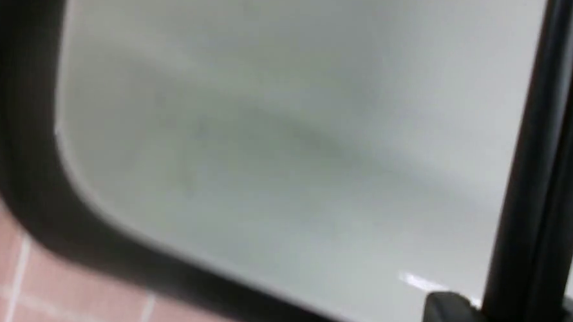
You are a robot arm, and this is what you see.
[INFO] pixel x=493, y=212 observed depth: 168 millimeters
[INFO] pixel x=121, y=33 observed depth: 150 millimeters
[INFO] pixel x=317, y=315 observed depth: 192 millimeters
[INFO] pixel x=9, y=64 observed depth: 152 millimeters
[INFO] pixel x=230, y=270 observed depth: 186 millimeters
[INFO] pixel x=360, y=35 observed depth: 148 millimeters
